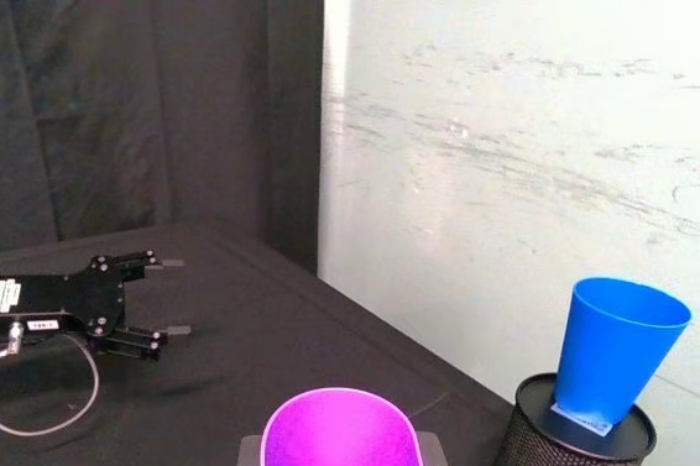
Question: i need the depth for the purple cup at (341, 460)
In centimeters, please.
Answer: Maybe 17.3cm.

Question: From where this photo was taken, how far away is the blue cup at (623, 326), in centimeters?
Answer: Approximately 27.3cm.

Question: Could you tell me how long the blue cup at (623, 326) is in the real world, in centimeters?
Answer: Maybe 9.1cm.

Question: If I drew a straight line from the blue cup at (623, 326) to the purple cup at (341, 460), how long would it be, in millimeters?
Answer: Straight line: 200mm.

